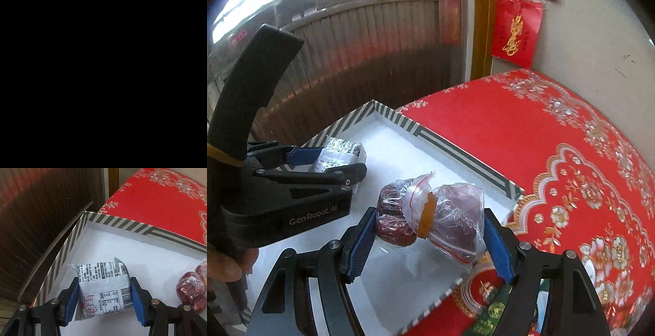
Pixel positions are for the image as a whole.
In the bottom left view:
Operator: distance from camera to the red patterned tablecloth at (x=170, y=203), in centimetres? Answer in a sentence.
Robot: From the viewpoint of this photo, the red patterned tablecloth at (x=170, y=203) is 21.7 centimetres away.
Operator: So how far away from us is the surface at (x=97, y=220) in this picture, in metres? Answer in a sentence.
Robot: The range from the camera to the surface at (x=97, y=220) is 0.160 metres.
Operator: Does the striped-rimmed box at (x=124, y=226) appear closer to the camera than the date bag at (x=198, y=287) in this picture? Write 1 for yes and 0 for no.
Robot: 0
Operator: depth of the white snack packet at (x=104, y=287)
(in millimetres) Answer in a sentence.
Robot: The depth of the white snack packet at (x=104, y=287) is 102 millimetres.
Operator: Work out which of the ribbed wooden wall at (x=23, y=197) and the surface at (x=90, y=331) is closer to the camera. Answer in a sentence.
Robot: Looking at the ribbed wooden wall at (x=23, y=197) and the surface at (x=90, y=331), the camera sits closer to the surface at (x=90, y=331).
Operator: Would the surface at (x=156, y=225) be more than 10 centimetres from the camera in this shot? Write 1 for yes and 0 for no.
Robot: 1
